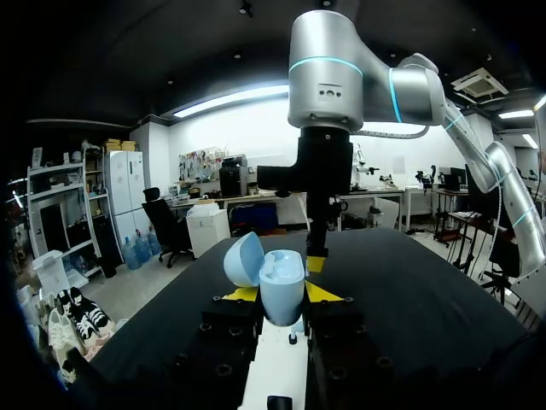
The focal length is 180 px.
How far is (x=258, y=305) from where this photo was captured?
9.3 centimetres

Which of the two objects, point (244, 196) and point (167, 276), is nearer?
point (167, 276)

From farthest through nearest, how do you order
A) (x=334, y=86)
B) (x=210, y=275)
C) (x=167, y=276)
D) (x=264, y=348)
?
(x=167, y=276), (x=210, y=275), (x=264, y=348), (x=334, y=86)

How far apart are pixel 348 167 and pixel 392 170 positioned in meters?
2.948

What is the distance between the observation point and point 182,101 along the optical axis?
2.499 m

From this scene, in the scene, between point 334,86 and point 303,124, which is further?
point 303,124

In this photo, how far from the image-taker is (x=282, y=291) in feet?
0.295

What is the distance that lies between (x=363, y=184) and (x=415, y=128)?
1.853m

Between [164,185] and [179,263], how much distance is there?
1.896 m

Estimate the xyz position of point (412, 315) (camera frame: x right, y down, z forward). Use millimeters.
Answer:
(201, 159, 199)

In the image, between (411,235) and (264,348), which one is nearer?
(264,348)

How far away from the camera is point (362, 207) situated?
9.683 feet

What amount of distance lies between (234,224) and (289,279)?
284.8cm

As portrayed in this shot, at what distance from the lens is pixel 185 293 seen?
0.319 meters

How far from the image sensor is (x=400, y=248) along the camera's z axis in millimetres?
435

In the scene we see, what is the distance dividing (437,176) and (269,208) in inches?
128.74

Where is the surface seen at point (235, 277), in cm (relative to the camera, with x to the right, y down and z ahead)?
(-2.9, 3.6, 9.7)

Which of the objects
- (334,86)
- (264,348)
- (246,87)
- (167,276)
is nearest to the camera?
(334,86)

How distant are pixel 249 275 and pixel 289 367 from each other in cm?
15.6

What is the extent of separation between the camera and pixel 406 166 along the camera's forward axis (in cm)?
226.7

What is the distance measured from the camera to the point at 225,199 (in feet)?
8.585

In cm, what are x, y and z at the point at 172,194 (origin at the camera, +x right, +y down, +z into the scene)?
(-228.1, -42.2, 311.7)

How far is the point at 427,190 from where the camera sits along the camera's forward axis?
87.13 inches
